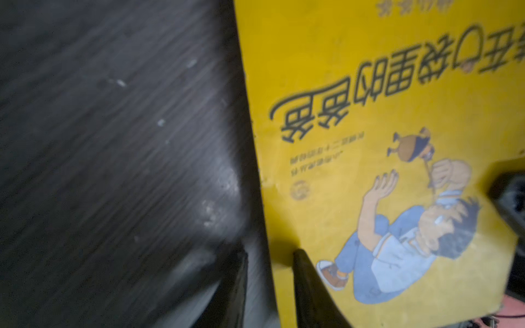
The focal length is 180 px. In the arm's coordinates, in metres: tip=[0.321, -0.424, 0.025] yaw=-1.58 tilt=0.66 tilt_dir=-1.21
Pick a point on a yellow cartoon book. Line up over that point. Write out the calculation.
Yellow cartoon book: at (385, 87)
Where the gripper would land: (267, 262)
Offset right in the picture ≈ 0.038 m
Offset up in the picture ≈ 0.079 m
Picture right, in the arm's axes = (cos(yaw), sin(yaw)) = (cos(-1.58), sin(-1.58)) = (-0.009, -1.000)
Picture up, in the arm's axes = (-sin(yaw), cos(yaw)) = (1.000, -0.009)
Move = offset right × picture right + offset up × picture up = 0.038 × (-0.009, -1.000) + 0.079 × (1.000, -0.009) = (0.079, -0.039) m
Goal = tip + move = (0.321, -0.424) + (0.079, -0.039) = (0.400, -0.463) m
Length of the move = √(0.079² + (-0.039)²) = 0.088 m
Lined up before moving (within 0.02 m)? 0.088 ≥ 0.02, so no
